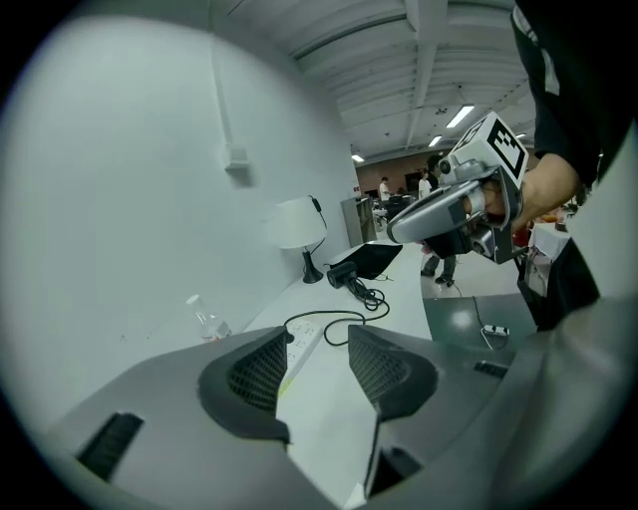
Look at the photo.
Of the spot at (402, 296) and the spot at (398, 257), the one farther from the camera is the spot at (398, 257).
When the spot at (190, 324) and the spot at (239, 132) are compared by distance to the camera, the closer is the spot at (190, 324).
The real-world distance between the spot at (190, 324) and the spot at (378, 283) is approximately 61.0 centimetres.
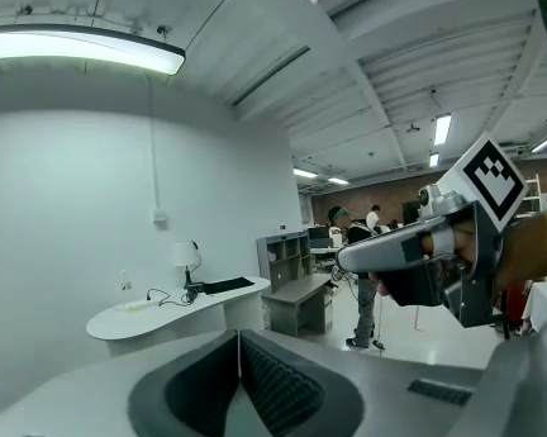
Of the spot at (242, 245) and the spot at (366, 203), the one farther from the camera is the spot at (366, 203).
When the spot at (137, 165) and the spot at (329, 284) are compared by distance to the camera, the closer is the spot at (137, 165).
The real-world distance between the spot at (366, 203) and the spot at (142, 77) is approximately 568.2 centimetres.
